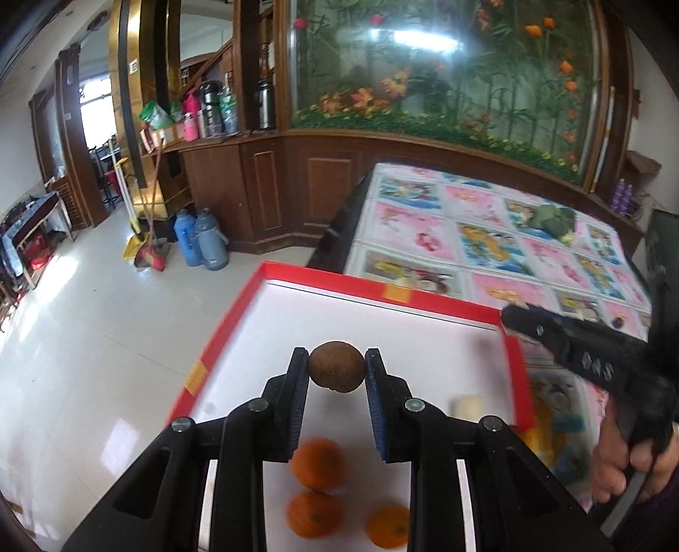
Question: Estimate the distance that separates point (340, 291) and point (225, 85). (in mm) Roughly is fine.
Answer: I get 1607 mm.

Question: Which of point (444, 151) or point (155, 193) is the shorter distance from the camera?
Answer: Point (444, 151).

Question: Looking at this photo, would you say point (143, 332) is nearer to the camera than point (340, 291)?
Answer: nope

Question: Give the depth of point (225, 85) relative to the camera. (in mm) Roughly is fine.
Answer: It's 1103 mm away.

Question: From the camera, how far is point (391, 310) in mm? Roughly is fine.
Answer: The depth is 251 mm.

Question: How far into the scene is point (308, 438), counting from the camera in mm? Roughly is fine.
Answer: The depth is 158 mm.

